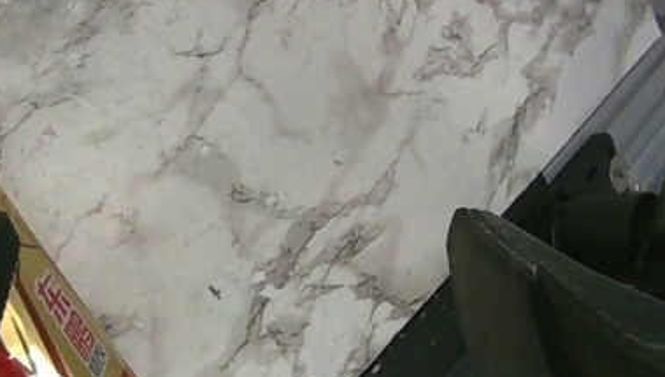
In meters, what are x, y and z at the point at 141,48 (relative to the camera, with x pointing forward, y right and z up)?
(0.326, -0.084, 0.062)

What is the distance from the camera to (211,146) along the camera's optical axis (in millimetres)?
352

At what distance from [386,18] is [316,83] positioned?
0.235 ft

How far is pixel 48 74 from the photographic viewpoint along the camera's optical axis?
0.969 feet

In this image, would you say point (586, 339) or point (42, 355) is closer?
point (586, 339)

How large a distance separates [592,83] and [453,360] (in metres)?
0.264

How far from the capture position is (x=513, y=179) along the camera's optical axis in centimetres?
52.6

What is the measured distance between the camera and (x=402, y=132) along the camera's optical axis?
17.64 inches

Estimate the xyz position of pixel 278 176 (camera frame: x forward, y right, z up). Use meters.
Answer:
(0.380, -0.028, 0.007)

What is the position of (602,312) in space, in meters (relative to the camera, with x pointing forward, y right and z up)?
(0.096, 0.032, -0.015)

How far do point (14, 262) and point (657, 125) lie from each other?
63.6cm

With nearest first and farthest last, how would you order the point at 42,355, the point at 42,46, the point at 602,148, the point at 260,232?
the point at 42,355 < the point at 42,46 < the point at 260,232 < the point at 602,148

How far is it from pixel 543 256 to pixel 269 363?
10.74 inches

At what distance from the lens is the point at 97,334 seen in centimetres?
25.4

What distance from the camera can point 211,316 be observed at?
35.0cm

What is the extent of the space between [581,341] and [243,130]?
0.930 feet

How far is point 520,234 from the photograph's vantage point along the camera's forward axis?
130mm

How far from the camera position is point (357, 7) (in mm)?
424

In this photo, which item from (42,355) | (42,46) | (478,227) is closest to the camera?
(478,227)

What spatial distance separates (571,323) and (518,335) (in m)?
0.019

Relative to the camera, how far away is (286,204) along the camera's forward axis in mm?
384

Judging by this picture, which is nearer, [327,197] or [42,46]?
[42,46]
